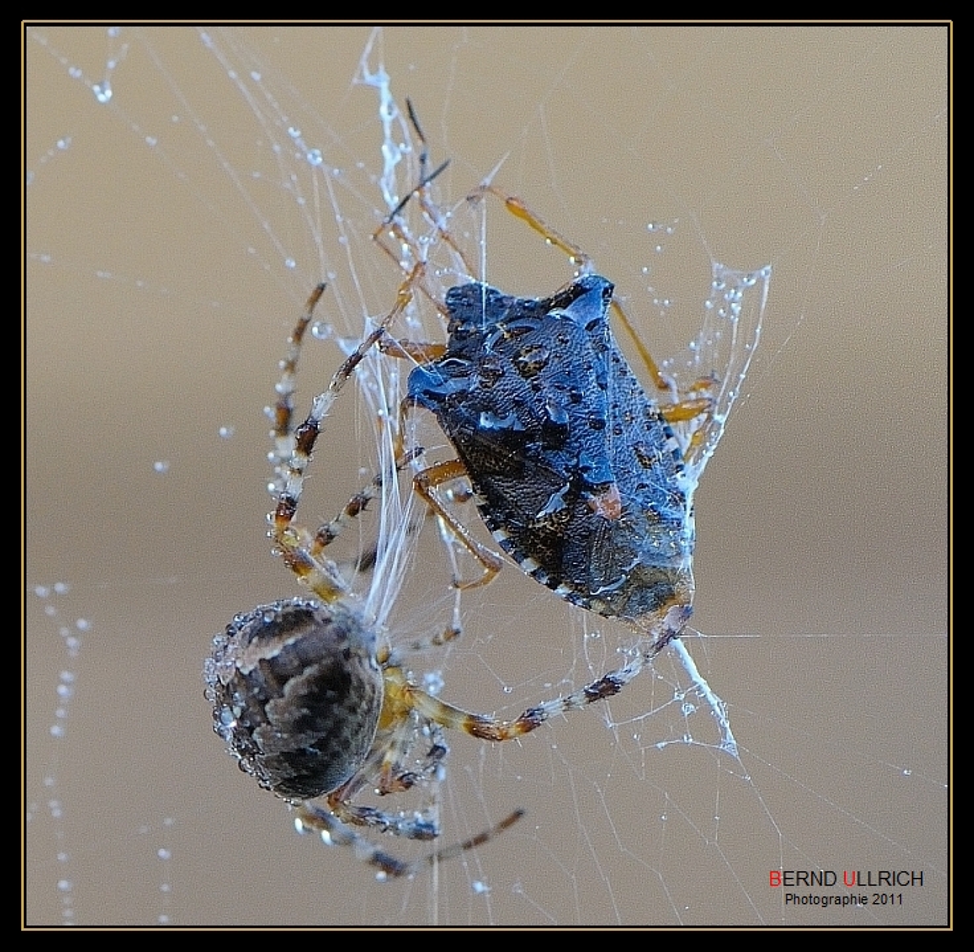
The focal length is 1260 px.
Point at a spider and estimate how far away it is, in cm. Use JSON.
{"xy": [342, 667], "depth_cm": 3.5}
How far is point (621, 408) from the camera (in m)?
0.031
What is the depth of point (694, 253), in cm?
4.2
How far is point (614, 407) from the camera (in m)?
0.030
